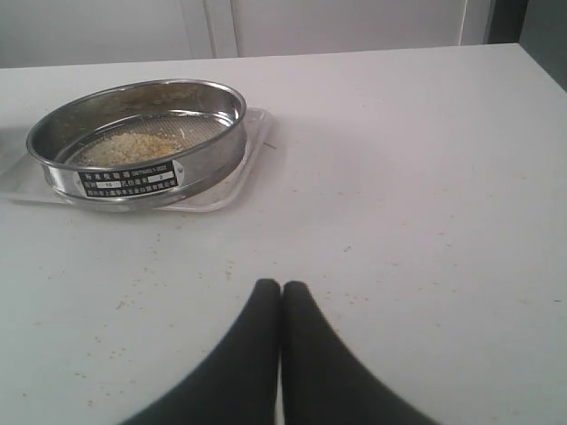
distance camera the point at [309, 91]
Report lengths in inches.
Roughly 23.2 inches
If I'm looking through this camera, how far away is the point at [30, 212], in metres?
Roughly 0.429 metres
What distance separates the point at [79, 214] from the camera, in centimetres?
Roughly 41.9 centimetres
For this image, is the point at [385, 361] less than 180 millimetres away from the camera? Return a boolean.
False
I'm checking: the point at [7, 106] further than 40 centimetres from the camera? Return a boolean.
True
